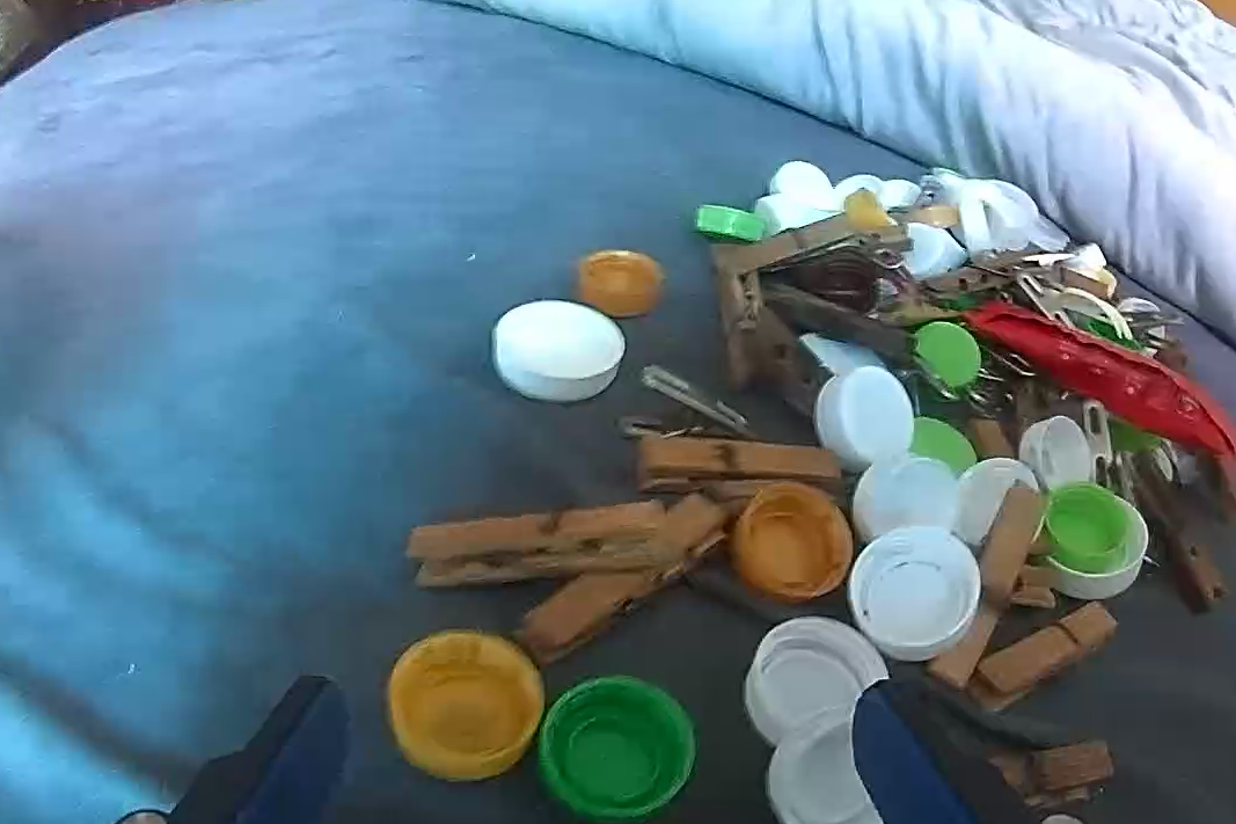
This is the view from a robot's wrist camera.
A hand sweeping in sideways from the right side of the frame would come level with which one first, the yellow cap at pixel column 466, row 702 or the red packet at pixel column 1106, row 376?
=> The red packet.
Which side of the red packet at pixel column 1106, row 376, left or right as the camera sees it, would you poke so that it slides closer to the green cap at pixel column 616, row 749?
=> Right.
